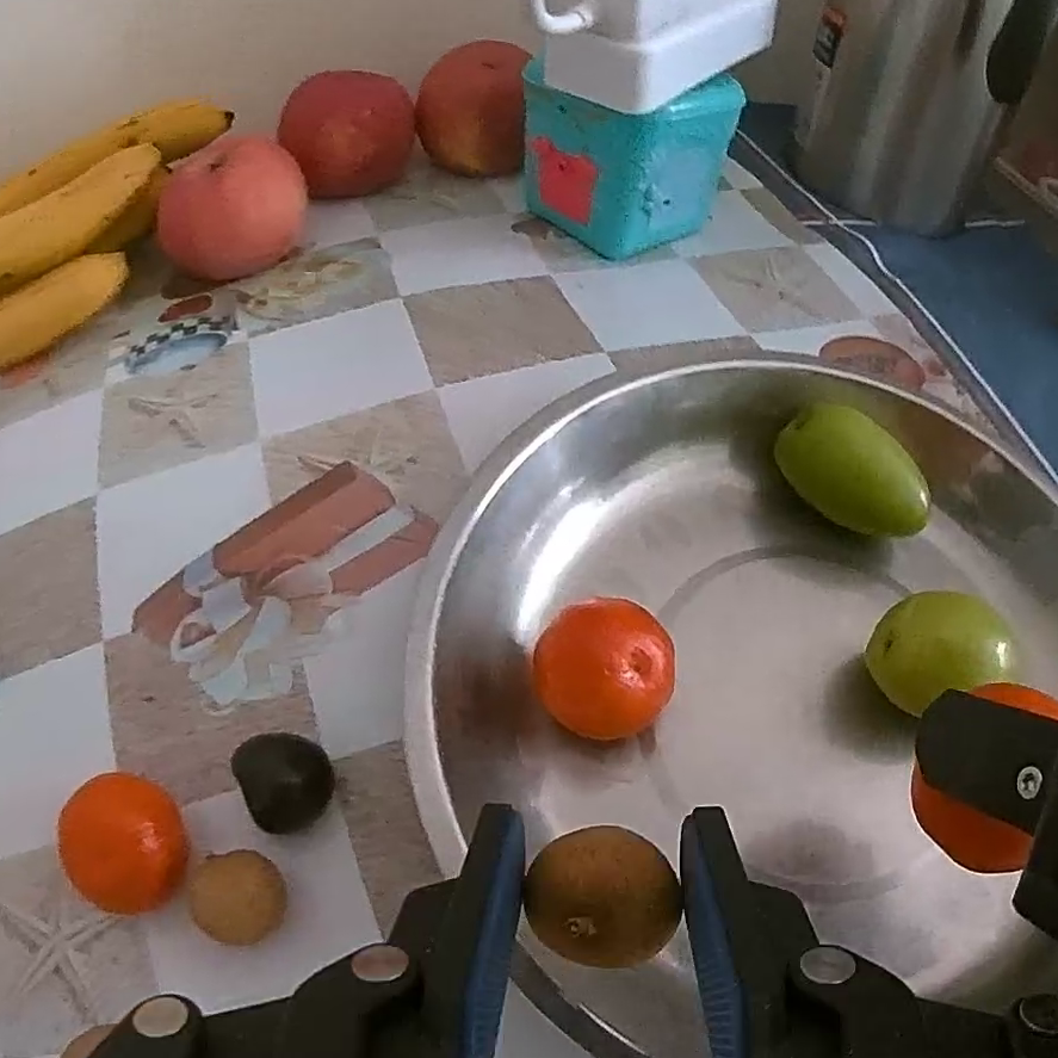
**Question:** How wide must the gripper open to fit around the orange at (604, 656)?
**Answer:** 36 mm.

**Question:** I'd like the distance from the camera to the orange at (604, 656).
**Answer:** 181 mm.

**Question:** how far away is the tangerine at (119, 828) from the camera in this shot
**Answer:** 148 mm.

